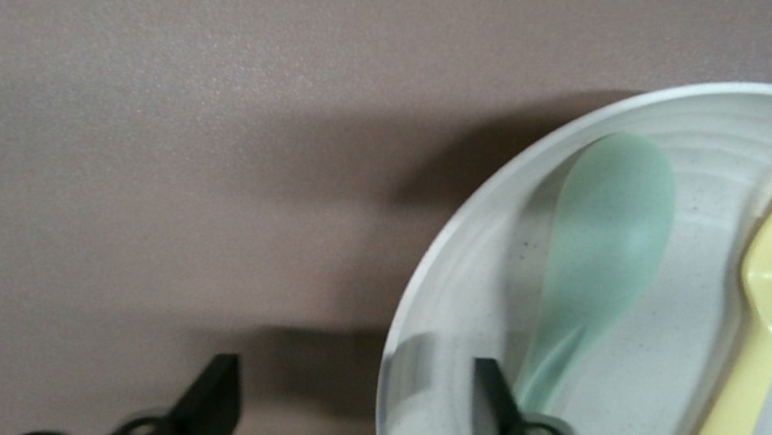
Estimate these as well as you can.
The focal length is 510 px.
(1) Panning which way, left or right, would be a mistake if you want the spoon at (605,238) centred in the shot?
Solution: Left
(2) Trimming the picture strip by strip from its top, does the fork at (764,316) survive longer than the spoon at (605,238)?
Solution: Yes
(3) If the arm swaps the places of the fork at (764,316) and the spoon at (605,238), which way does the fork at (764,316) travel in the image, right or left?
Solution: Left
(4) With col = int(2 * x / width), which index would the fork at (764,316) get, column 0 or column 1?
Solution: Column 1
